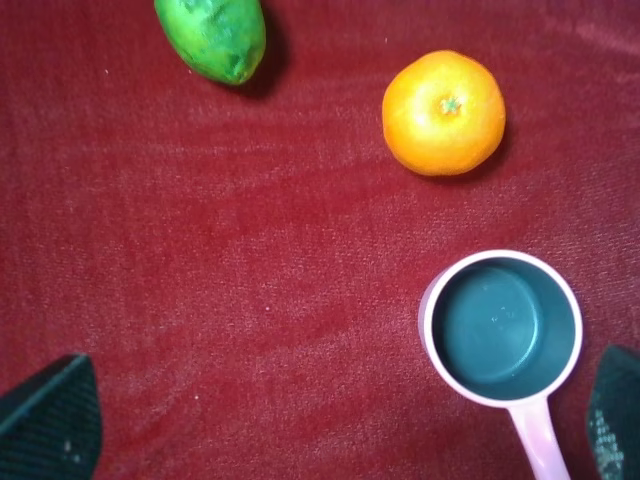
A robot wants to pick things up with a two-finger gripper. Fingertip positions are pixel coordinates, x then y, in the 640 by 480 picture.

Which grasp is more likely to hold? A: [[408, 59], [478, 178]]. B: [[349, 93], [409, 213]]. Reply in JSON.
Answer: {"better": "A", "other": "slips"}

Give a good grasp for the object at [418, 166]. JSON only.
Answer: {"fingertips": [[378, 83], [501, 159]]}

